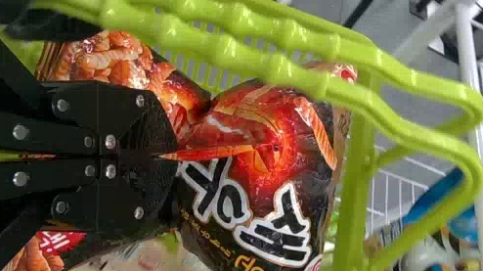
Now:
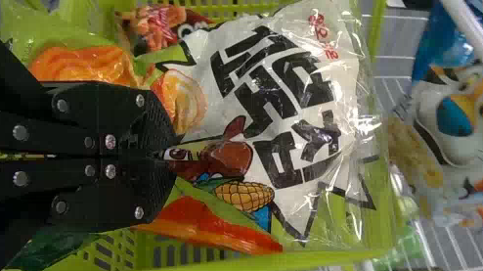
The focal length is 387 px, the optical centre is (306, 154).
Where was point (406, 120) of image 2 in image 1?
[388, 256]
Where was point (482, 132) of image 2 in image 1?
out of view
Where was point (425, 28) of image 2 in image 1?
[451, 173]
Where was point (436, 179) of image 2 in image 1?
out of view
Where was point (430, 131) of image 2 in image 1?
out of view
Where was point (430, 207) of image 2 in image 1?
out of view
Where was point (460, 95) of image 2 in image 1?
out of view
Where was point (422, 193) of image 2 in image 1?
out of view
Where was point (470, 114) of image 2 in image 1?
out of view
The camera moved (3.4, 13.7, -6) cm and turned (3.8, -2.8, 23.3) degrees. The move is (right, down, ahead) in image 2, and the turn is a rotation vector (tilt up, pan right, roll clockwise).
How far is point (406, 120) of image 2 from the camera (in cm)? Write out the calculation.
Same point in image 1: (388, 256)
Lens distortion: small
Corrected for the turn = (388, 256) rotated by (-3.8, 2.8, -23.3) degrees = (449, 239)
Shift in y = 239 - 120 = 119 px
Pixels from centre = 239 - 154 = 85 px
Depth = (focal length × move down - pixels from centre × move ahead) / shift = (387 × 13.7 - 85 × (-6)) / 119 = (5301.9 - (-510)) / 119 = 5811.9 / 119 = 48.8 cm
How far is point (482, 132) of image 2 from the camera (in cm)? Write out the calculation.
Same point in image 1: out of view, so can't triangulate
Depth ≈ 40.2 cm
